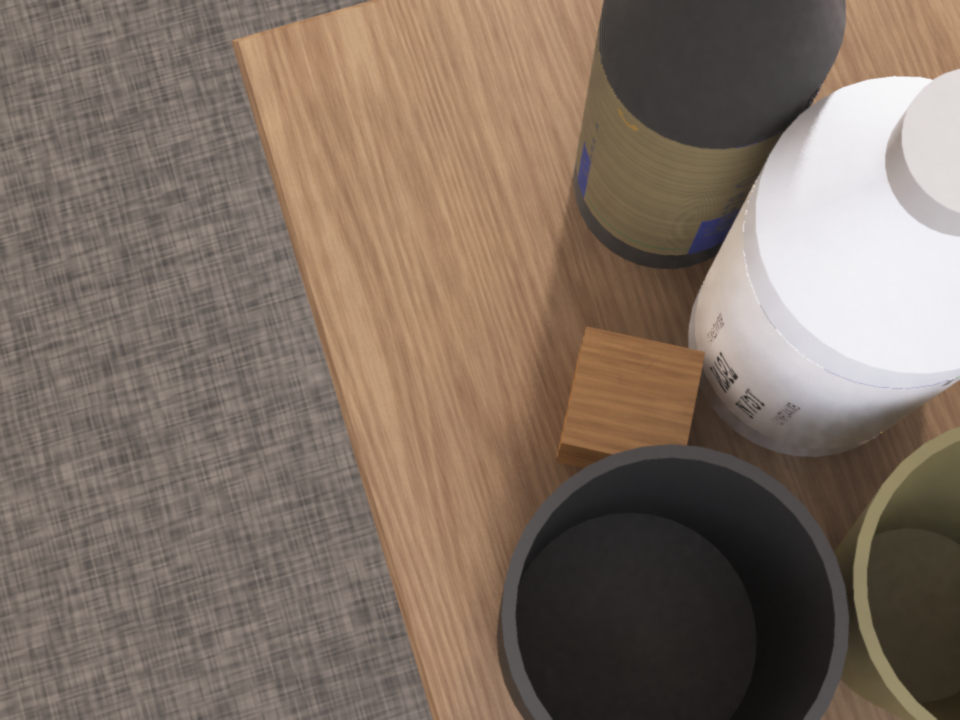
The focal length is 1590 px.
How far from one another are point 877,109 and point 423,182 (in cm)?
17.2

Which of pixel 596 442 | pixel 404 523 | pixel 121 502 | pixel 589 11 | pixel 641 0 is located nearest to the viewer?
pixel 641 0

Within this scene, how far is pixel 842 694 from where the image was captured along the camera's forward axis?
0.44m

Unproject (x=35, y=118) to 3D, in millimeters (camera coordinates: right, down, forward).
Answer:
(-365, -198, 1308)

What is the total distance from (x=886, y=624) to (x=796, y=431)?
6.4cm

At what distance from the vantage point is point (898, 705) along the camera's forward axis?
13.92 inches

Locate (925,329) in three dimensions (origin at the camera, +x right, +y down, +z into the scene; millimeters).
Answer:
(94, -6, 335)

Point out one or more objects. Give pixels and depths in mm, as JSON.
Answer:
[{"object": "cube", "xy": [628, 396], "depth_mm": 428}]

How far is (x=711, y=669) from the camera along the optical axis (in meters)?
0.44

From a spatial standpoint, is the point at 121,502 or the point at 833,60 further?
the point at 121,502

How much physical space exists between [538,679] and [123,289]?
0.90 m

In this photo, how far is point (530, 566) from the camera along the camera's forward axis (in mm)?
447

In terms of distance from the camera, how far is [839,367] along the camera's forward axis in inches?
13.97

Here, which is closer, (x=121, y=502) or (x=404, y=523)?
(x=404, y=523)

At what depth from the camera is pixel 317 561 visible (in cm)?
123.0

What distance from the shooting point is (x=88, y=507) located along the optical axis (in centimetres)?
123.9

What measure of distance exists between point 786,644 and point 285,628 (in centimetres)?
86.2

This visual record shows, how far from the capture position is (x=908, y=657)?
442 millimetres
